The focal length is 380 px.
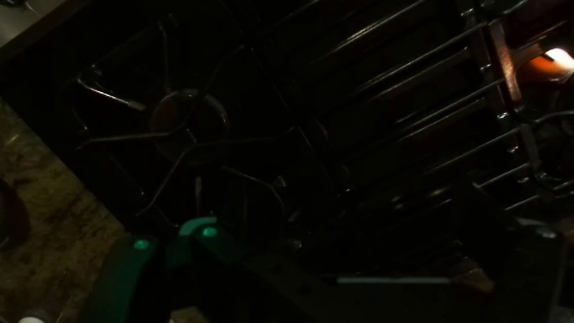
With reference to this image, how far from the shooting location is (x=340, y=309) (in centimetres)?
7.6

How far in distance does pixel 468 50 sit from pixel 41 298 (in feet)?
2.253

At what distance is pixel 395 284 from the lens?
0.317 ft

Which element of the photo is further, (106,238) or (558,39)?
(106,238)

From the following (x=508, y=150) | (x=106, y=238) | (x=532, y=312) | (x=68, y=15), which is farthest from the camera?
(x=106, y=238)

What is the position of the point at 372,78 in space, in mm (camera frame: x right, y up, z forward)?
(94, 92, 421)

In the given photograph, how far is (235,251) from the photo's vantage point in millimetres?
104

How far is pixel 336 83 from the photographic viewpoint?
1.385ft

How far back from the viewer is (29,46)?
0.393m

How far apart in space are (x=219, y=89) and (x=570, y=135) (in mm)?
438

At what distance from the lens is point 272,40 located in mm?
397

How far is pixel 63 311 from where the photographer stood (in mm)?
599

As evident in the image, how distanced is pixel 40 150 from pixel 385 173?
17.13 inches

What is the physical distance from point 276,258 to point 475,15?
396mm

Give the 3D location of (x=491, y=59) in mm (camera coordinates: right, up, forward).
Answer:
(220, 110, 416)

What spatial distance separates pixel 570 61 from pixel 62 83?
0.568 meters

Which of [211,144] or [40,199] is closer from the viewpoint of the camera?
[211,144]

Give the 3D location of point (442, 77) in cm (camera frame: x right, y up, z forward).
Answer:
(17.3, 9.3, 42.8)

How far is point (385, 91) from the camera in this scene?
0.427 m

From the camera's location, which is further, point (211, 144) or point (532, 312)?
point (211, 144)

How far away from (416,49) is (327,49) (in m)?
0.096

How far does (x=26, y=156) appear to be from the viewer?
47.1 cm

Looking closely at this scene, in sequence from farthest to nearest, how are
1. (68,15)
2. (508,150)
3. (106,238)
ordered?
(106,238), (508,150), (68,15)
